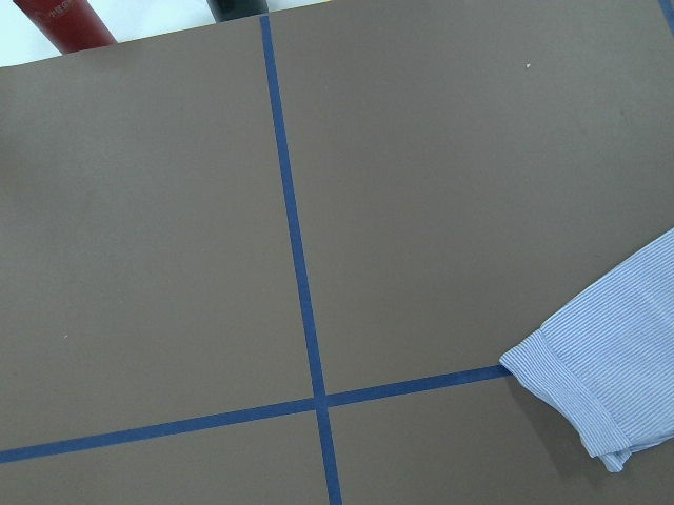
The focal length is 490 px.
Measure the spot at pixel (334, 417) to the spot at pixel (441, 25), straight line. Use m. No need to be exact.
About 0.39 meters apart.
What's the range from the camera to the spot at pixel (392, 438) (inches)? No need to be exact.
Depth: 16 inches.
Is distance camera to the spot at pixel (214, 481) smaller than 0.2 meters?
No
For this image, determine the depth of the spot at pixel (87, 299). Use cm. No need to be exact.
Looks like 45 centimeters.
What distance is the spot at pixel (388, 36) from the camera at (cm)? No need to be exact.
It's about 50 centimeters away.
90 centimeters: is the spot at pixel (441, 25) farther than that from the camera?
No
